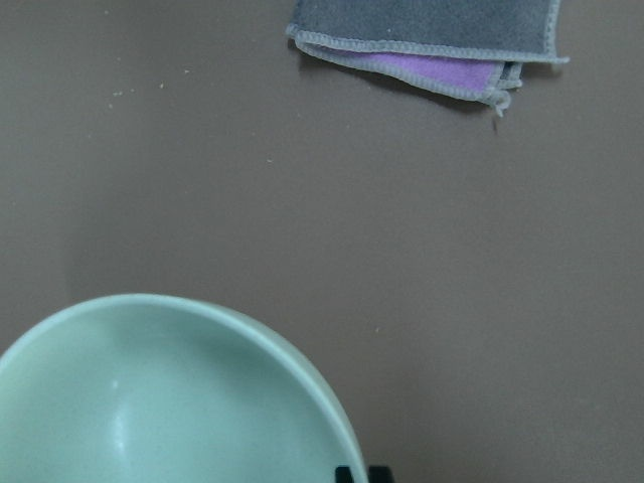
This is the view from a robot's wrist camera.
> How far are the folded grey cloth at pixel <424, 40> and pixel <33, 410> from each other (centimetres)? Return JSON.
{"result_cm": 24.4}
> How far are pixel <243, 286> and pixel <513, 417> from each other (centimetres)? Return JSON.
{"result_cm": 15.6}
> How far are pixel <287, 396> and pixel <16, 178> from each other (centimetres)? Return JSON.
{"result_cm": 22.0}
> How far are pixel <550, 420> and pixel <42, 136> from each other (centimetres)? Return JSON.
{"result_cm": 32.6}
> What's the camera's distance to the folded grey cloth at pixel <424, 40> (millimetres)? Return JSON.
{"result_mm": 236}
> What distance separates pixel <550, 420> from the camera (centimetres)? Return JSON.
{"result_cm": 23.1}
